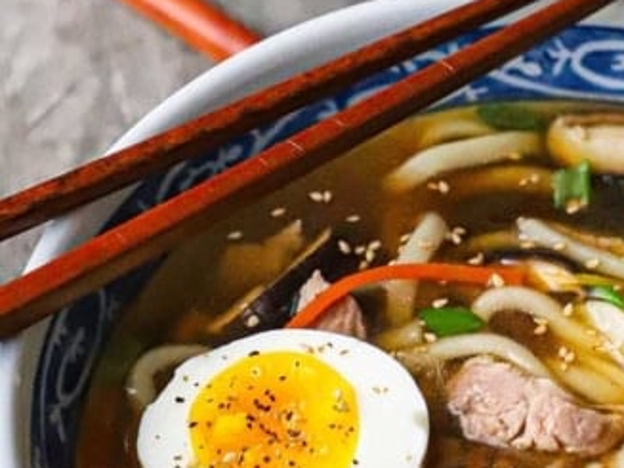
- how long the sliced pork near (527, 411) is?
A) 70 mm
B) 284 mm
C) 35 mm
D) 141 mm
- C) 35 mm
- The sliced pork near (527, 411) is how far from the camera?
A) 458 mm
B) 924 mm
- A) 458 mm
